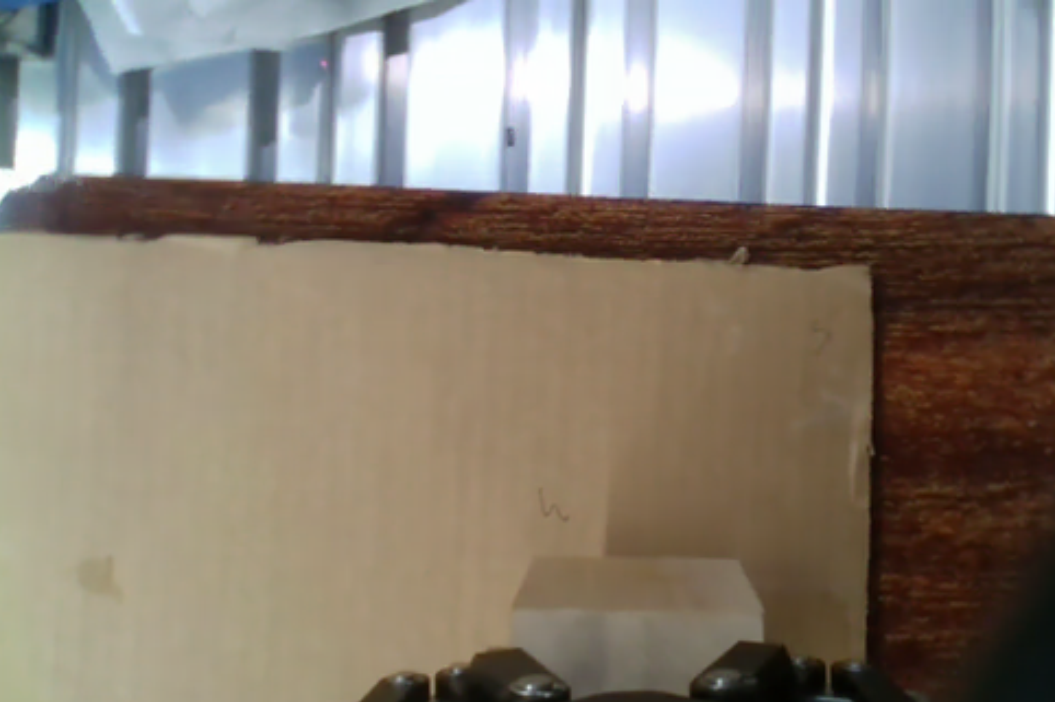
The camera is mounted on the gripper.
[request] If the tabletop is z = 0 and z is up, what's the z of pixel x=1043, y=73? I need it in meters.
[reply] 0.000 m
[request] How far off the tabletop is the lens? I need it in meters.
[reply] 0.322 m
